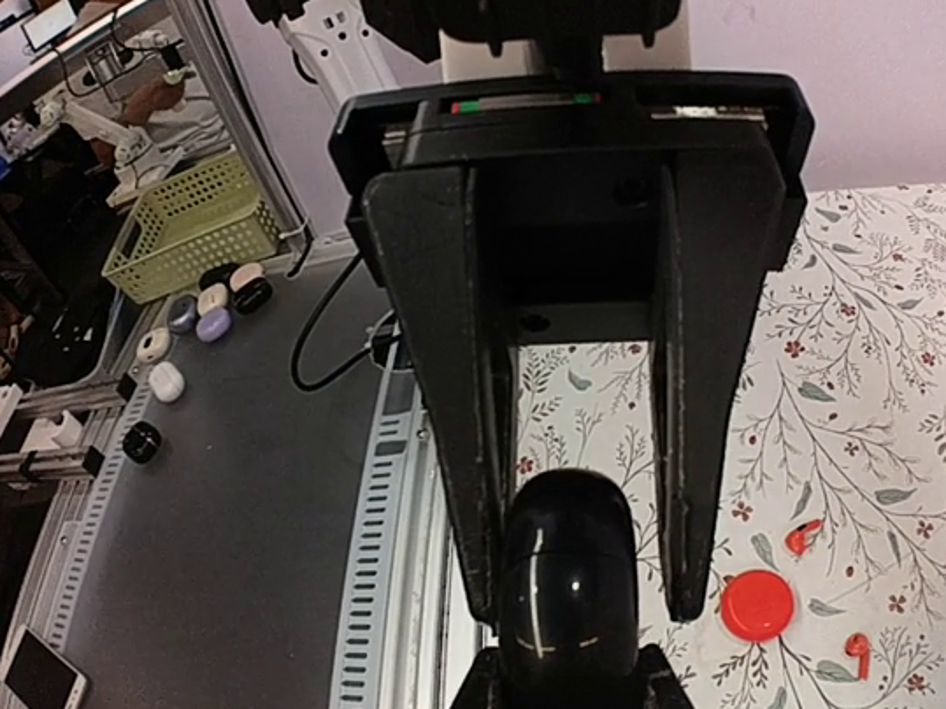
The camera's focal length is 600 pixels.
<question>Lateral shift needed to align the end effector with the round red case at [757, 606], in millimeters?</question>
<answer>Close to 125 millimeters to the right.</answer>
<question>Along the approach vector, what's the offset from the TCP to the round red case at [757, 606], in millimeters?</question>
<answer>188 millimeters or so.</answer>
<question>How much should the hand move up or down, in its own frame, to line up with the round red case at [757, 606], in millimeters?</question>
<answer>In the gripper frame, the vertical correction needed to align with the round red case at [757, 606] is 203 millimeters down.</answer>
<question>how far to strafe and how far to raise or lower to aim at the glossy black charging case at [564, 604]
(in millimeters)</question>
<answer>Slide 1 millimeter to the left and 22 millimeters up.</answer>
